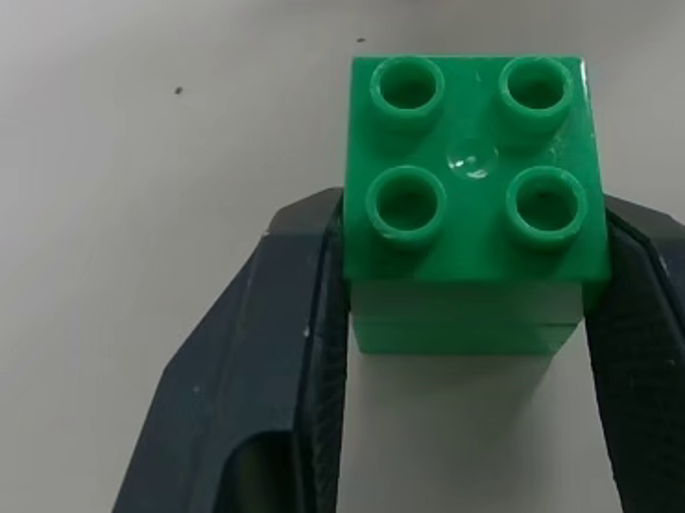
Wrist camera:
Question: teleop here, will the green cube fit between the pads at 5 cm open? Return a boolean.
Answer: true

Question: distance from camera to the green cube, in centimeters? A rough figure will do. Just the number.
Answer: 8

